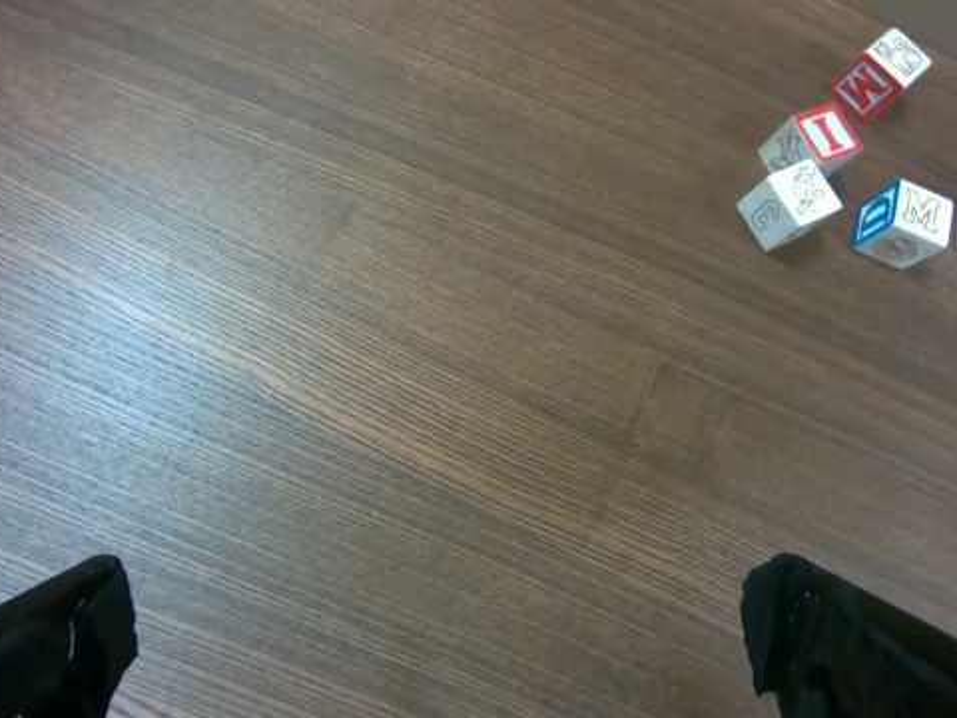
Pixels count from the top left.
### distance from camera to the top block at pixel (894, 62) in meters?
0.349 meters

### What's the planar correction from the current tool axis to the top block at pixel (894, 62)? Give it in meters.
right: 0.242 meters and up: 0.065 meters

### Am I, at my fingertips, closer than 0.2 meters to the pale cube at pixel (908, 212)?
no

